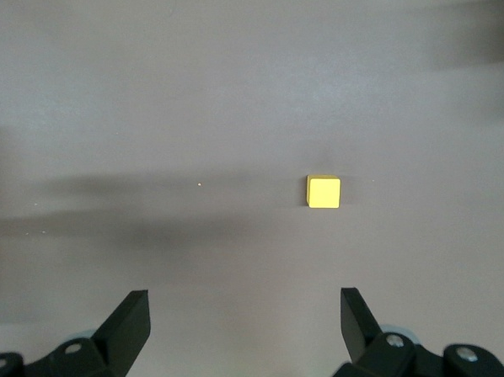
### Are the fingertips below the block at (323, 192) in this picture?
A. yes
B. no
A

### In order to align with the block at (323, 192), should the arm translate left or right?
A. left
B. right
B

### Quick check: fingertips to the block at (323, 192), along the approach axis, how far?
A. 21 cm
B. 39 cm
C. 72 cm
B

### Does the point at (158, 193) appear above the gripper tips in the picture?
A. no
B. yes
B

